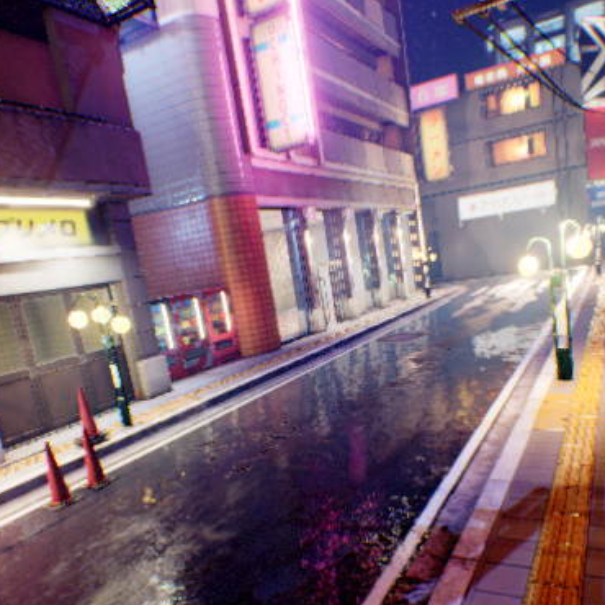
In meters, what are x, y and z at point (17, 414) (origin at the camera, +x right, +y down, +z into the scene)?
(-4.94, 2.01, 9.41)

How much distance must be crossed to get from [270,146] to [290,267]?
1501 cm

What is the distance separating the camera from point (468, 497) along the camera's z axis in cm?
502

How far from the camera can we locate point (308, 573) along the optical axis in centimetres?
426

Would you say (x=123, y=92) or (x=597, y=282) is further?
(x=597, y=282)

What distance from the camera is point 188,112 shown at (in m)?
15.0

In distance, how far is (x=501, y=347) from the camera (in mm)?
11969

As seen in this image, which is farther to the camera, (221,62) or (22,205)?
(221,62)

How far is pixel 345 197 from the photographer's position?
2075 centimetres

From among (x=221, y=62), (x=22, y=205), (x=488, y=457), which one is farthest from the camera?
(x=221, y=62)

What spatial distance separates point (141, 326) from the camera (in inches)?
461

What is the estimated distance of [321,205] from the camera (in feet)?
62.3

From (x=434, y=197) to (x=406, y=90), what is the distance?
37.1 feet

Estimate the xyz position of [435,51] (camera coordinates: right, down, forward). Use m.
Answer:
(15.68, -28.47, 62.93)

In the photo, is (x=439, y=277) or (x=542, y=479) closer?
(x=542, y=479)

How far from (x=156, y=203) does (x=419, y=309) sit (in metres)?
11.2

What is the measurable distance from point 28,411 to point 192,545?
5.85 meters

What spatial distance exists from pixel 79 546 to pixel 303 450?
119 inches

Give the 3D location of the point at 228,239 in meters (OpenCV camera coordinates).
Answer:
(-2.00, -1.66, 15.11)

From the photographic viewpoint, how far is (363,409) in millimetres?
8814

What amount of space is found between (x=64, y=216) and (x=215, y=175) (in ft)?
17.3

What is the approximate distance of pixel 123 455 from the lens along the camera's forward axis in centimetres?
850

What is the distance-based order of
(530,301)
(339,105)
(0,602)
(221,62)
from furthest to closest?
(339,105), (530,301), (221,62), (0,602)
